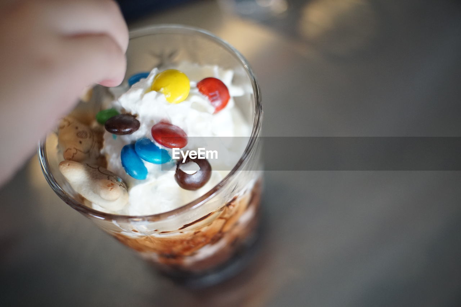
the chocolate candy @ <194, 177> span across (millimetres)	13
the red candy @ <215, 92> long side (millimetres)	13
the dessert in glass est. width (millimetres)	82
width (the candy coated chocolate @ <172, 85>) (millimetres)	14
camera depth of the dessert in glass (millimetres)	178
